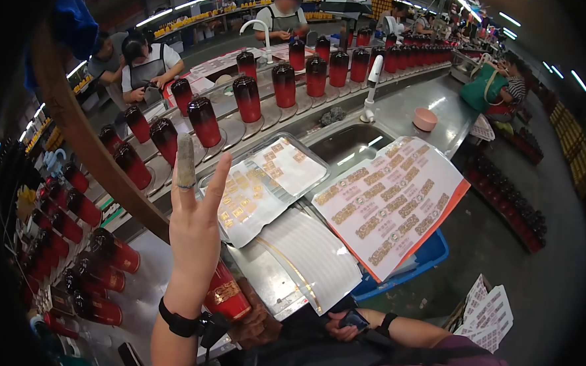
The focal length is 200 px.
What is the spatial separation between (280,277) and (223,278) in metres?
0.141

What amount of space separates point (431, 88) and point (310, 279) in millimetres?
1262

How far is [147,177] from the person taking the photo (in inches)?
22.12

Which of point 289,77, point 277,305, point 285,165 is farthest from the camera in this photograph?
point 289,77

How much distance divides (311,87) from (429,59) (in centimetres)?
125.0

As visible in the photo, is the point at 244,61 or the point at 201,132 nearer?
the point at 201,132

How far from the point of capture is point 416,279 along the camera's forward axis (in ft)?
3.110

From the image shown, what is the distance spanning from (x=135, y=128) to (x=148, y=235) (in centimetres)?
47.8

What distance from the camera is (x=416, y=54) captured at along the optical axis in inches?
39.59

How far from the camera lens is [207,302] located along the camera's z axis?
286 mm

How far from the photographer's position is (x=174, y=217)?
0.218m

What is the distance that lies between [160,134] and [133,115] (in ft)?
1.078

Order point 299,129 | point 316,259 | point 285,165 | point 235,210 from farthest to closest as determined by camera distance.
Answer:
point 299,129 → point 285,165 → point 235,210 → point 316,259

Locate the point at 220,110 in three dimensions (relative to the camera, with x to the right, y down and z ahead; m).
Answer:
(-0.313, -0.308, 0.791)

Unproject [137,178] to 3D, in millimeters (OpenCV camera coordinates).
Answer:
(-517, -13, 530)

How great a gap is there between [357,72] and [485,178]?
1.366 meters

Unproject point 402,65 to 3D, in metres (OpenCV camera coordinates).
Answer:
(0.665, -0.733, 0.978)

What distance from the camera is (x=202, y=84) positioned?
0.960 metres

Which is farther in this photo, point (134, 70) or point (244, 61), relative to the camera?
point (134, 70)

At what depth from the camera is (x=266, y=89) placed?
2.738 feet

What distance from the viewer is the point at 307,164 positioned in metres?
0.582

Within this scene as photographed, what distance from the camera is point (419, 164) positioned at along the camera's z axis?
0.579 metres

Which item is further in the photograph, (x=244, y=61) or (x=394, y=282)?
(x=244, y=61)
